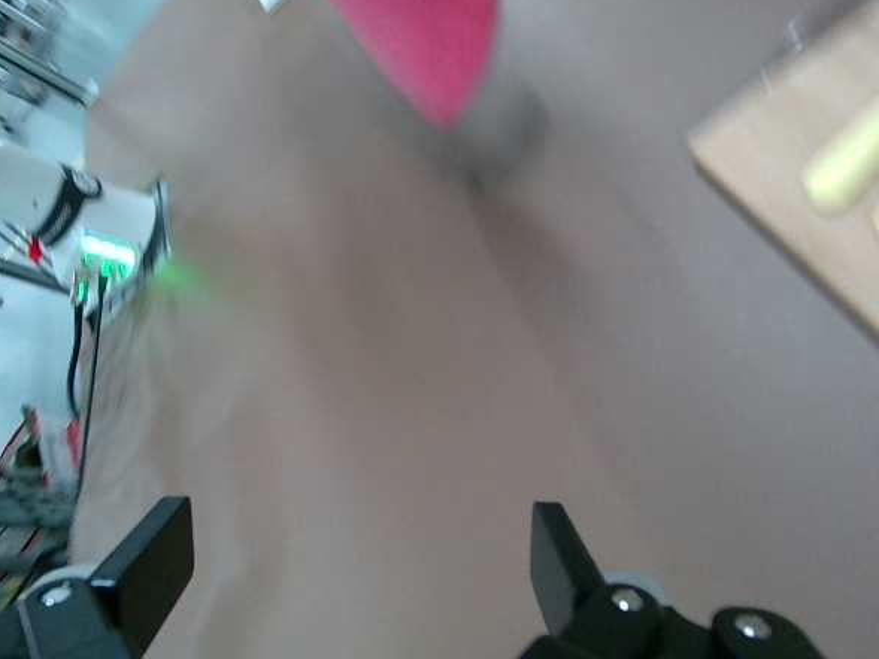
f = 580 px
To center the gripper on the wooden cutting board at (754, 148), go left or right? Right.
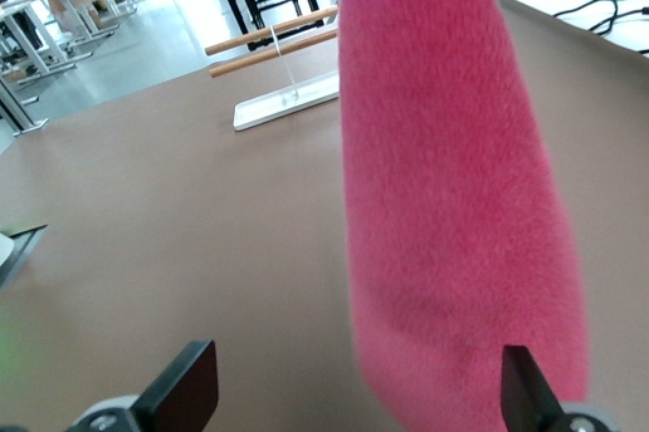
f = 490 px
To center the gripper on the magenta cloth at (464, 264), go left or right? Right.
